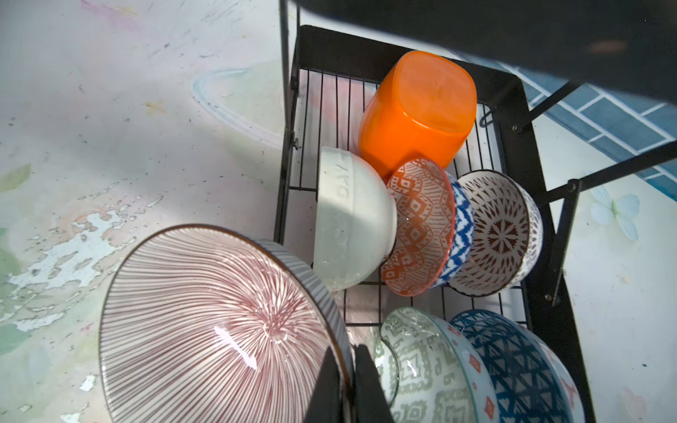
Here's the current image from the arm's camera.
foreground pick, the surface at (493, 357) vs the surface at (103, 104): The surface at (493, 357)
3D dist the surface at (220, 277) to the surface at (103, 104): 0.286 m
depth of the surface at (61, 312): 0.208 m
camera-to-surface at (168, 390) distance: 0.112 m
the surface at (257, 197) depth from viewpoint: 0.268 m
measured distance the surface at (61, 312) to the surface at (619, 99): 0.729 m
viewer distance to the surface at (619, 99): 0.363 m
